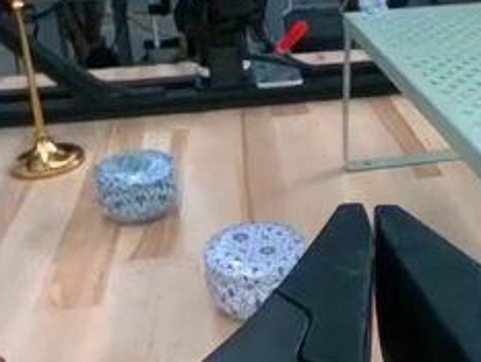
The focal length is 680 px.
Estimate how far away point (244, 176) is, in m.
0.588
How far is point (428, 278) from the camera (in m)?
0.080
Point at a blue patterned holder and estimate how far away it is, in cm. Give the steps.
Position in the image: (137, 174)
Edge pixels: (97, 191), (177, 183)
Span in the image = sqrt((177 - 97)^2 + (191 - 183)^2) = 80 px
Physical span ≈ 6.0 cm
Depth = focal length * physical span / span in the image = 680 * 6.0 / 80 = 51.0 cm
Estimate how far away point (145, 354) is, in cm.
38.2
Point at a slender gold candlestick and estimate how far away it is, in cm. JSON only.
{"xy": [48, 160], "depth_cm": 61.9}
